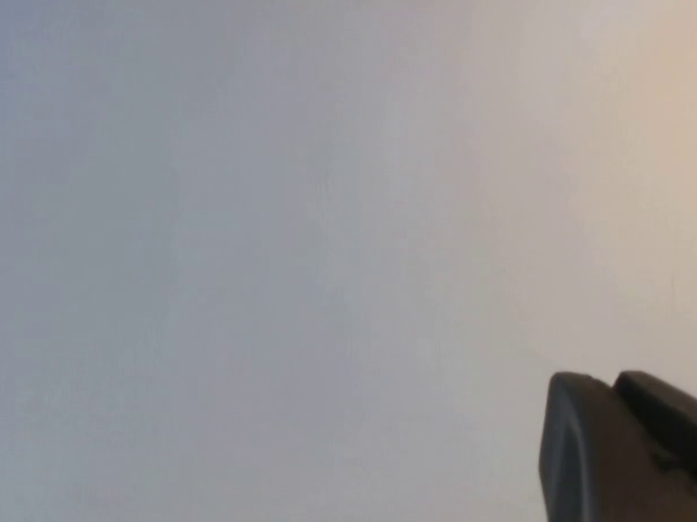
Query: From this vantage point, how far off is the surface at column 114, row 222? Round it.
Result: It's roughly 0.41 metres from the lens.
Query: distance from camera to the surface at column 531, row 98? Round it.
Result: 0.43 metres or so.
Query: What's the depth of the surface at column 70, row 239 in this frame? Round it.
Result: Close to 0.41 metres.
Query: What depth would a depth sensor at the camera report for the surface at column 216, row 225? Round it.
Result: Approximately 0.42 metres.
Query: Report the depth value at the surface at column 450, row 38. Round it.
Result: 0.42 metres.
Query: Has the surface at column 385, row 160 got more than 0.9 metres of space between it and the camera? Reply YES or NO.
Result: NO.
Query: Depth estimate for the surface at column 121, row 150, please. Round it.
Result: I'd estimate 0.41 metres.
